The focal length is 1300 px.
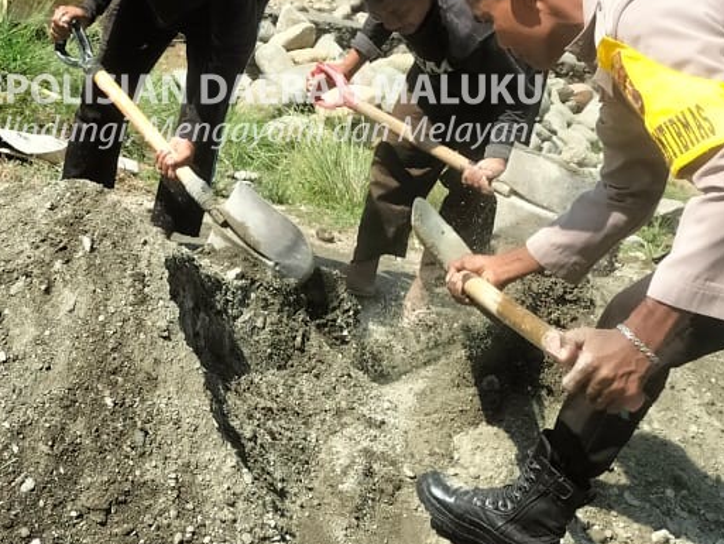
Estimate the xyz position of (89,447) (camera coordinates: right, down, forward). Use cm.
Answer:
(-67, 43, 324)

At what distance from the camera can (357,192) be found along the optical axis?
7.28m

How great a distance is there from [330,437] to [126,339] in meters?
0.88

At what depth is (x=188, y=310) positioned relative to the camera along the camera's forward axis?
12.8ft

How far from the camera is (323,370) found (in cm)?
442

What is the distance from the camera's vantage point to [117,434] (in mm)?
3298

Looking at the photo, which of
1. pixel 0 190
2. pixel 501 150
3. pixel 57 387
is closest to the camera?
pixel 57 387

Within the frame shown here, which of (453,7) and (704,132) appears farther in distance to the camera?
(453,7)

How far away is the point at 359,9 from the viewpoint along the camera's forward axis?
12.5m

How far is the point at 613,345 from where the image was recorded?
266 centimetres

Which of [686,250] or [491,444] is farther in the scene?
[491,444]

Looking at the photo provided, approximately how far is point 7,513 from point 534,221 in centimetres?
354

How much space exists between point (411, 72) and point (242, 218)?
1.12m

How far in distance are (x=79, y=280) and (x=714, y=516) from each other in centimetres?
218

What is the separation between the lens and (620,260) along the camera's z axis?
7.29 metres

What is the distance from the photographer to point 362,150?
768 centimetres

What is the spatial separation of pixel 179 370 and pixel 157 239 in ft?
1.71

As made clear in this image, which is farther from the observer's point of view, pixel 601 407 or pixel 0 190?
pixel 0 190

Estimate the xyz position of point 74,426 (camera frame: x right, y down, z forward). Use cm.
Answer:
(-72, 38, 325)

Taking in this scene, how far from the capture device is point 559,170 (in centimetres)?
671

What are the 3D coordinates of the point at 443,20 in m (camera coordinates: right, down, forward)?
(0.29, -0.90, 4.70)

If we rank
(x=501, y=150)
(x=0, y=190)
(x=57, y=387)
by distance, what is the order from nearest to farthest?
(x=57, y=387), (x=0, y=190), (x=501, y=150)

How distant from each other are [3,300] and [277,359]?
112 centimetres
